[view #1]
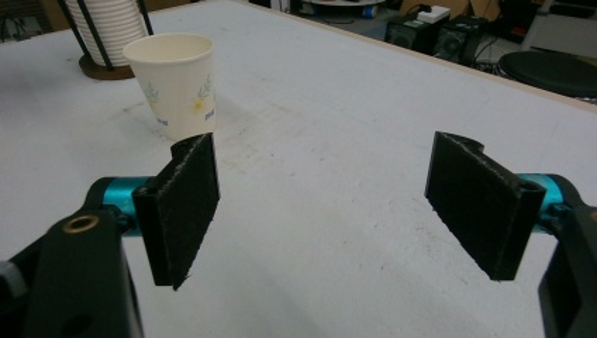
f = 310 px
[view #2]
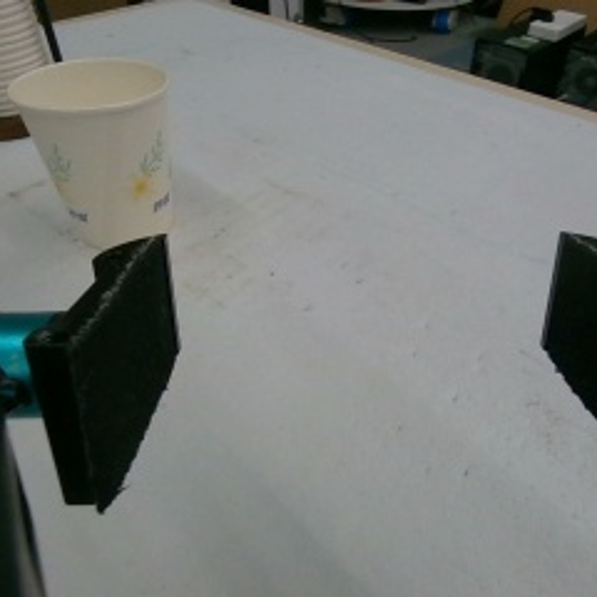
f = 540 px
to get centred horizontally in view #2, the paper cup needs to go right.
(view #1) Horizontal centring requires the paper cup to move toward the right.
